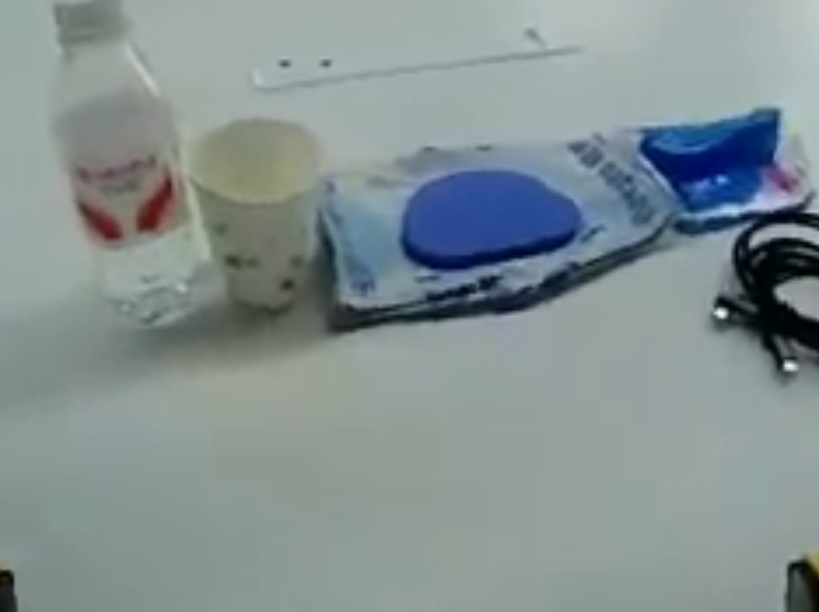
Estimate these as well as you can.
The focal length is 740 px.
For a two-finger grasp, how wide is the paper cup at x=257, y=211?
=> 5.5 centimeters
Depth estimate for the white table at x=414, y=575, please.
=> 27.2 centimeters
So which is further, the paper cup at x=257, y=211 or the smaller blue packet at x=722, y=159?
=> the smaller blue packet
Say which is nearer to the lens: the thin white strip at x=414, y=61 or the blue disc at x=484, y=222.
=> the blue disc
